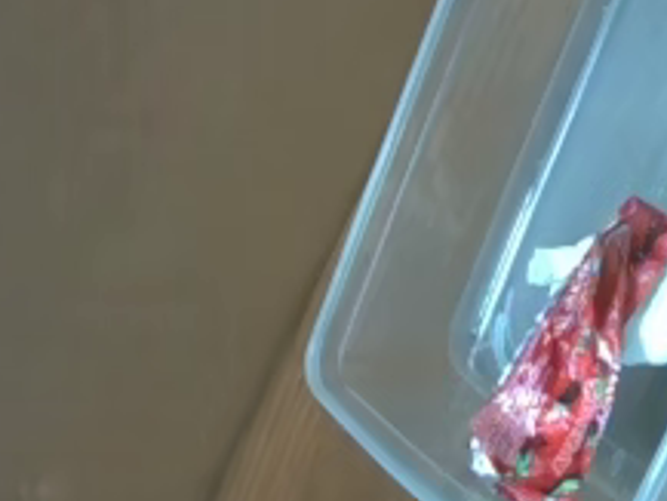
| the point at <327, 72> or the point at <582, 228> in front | the point at <582, 228> |
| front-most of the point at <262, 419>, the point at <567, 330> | the point at <567, 330> |
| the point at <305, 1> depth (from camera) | 20.6 in |
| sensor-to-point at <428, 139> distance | 17.9 in |
